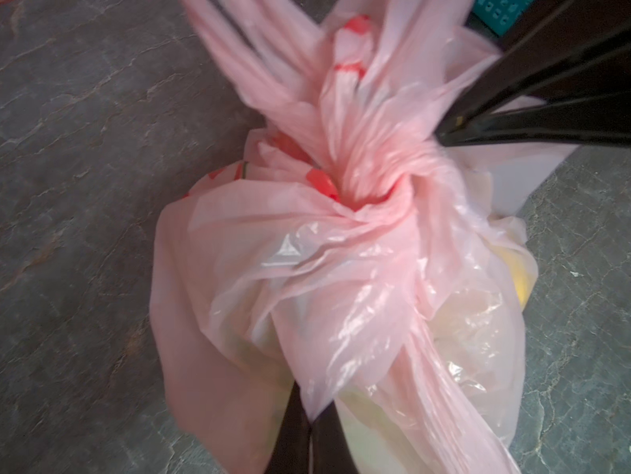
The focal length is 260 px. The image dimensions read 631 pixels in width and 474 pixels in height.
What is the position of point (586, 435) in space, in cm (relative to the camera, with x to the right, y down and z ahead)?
(20.8, 14.2, 21.0)

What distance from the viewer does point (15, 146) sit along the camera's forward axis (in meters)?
0.224

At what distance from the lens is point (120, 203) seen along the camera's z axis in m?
0.220

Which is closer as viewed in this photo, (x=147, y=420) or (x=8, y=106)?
(x=147, y=420)

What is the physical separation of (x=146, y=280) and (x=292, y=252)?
0.188 metres

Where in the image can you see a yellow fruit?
[525,283]

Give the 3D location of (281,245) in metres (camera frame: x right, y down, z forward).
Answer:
(-0.009, 0.002, 0.072)

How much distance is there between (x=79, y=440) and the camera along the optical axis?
0.587 ft

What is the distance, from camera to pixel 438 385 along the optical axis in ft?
0.299

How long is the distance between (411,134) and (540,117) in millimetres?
58

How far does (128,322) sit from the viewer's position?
0.652 ft

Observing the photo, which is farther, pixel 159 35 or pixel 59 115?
pixel 159 35

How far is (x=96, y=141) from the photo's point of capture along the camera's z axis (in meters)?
0.231

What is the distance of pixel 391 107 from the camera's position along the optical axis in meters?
0.077

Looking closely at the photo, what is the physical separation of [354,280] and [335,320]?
0.011 m

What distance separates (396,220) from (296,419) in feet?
0.184

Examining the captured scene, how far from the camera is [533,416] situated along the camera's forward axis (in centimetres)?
21.0

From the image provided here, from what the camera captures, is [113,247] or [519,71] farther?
[113,247]
